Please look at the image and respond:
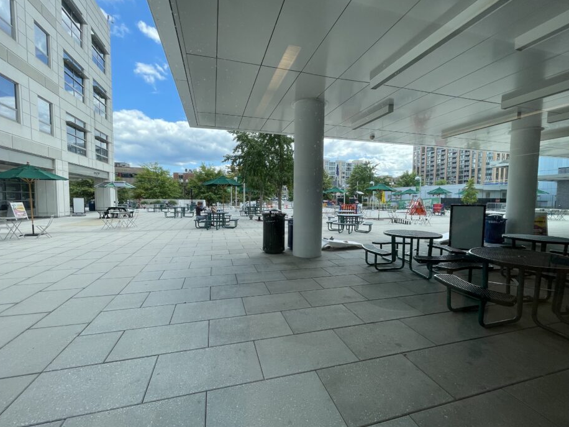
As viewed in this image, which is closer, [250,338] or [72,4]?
[250,338]

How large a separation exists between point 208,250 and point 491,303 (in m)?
6.44

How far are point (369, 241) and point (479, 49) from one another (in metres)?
6.53

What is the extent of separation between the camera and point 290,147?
1688 centimetres

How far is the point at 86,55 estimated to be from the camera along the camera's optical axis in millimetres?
22913

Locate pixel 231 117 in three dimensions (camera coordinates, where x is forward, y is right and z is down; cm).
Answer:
(786, -153, -280)

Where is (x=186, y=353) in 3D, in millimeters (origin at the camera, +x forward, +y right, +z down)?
(2620, -954, 1363)

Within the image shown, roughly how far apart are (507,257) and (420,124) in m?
6.16

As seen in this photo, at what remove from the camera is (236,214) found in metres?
23.6

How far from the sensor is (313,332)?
2998mm

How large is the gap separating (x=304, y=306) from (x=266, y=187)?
1472cm

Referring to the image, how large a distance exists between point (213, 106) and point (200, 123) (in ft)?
6.02

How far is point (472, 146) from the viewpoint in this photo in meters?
11.2

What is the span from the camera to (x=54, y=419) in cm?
184

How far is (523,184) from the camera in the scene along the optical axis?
835cm

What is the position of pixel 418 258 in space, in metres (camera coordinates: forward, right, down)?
(4.75, 2.41, 0.80)

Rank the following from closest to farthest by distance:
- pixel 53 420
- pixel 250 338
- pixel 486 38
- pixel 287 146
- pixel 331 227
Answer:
pixel 53 420, pixel 250 338, pixel 486 38, pixel 331 227, pixel 287 146

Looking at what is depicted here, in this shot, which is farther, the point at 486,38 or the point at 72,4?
the point at 72,4

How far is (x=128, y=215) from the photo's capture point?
1509 centimetres

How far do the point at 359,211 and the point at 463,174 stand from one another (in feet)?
30.4

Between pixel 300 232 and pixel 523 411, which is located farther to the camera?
pixel 300 232

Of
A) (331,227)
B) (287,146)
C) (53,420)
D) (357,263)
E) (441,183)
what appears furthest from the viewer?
(441,183)

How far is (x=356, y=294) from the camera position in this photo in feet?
13.7
